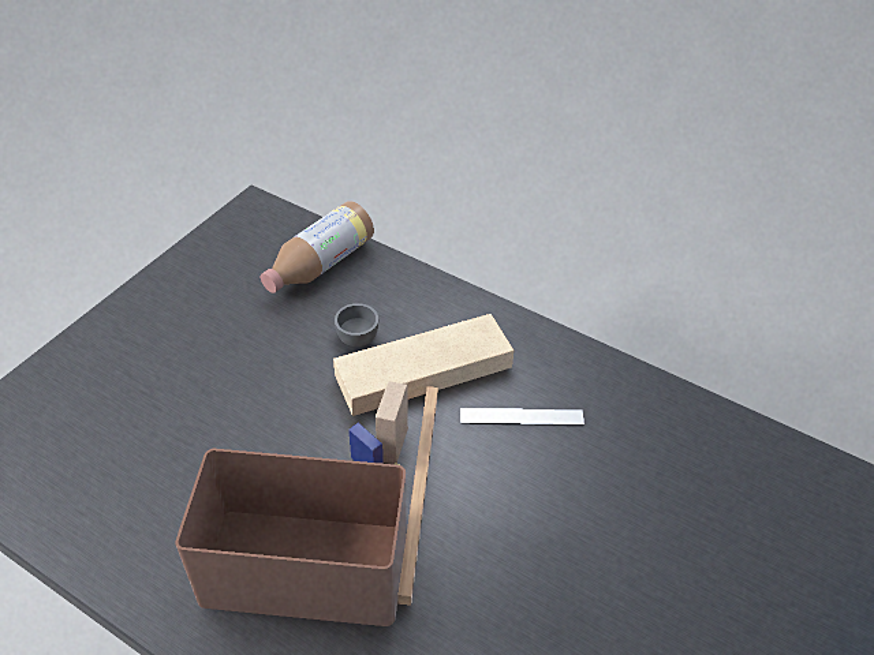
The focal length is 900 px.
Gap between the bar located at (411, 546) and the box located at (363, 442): 37 millimeters
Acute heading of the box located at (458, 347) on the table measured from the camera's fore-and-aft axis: 67 deg
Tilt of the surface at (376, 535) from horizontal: 0 deg
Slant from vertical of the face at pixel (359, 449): 1 deg
